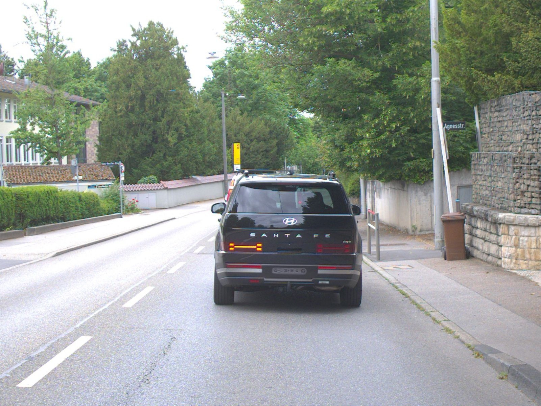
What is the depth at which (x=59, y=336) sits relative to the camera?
11720 mm

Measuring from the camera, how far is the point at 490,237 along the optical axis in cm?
2170

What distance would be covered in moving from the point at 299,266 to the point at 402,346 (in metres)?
2.68

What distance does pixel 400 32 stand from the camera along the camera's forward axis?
33.8 metres

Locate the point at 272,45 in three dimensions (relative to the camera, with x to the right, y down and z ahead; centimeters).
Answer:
(4, -486, 3591)

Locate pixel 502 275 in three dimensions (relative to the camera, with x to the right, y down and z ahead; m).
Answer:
(3.77, 1.17, 18.85)

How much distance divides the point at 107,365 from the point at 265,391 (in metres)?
1.74

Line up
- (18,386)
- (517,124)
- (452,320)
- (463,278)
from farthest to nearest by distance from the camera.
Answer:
(517,124) → (463,278) → (452,320) → (18,386)

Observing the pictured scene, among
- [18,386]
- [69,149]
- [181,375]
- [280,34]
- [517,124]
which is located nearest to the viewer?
[18,386]

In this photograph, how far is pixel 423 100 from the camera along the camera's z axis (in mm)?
32840

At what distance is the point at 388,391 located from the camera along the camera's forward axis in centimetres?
878

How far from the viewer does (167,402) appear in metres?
8.25

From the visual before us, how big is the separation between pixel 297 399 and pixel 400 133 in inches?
959

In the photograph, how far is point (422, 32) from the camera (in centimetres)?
3451

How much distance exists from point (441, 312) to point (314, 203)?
2514mm

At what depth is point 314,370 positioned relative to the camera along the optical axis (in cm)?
1001

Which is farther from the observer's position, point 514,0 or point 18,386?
point 514,0

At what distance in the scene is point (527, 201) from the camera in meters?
19.3

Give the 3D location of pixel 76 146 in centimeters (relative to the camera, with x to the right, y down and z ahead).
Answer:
(-1337, -388, 7975)

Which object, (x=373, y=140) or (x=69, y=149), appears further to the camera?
(x=69, y=149)

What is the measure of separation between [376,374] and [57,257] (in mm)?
19017

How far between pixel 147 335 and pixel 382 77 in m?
21.7

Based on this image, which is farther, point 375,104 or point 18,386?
point 375,104
